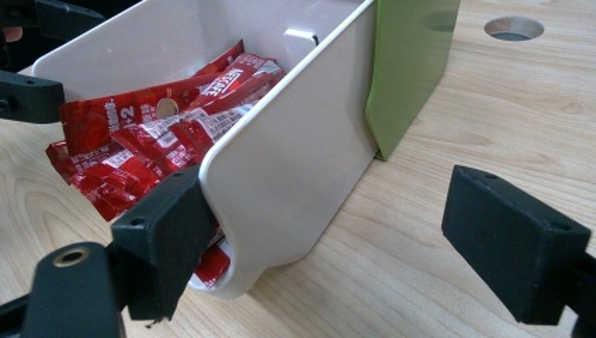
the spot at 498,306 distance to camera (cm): 14.8
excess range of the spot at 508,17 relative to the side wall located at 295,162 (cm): 20.5
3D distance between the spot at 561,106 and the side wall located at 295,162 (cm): 23.0
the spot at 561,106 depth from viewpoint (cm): 22.4
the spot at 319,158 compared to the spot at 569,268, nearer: spot at 569,268
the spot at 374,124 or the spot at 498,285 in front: spot at 498,285
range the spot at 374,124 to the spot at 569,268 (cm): 11.2
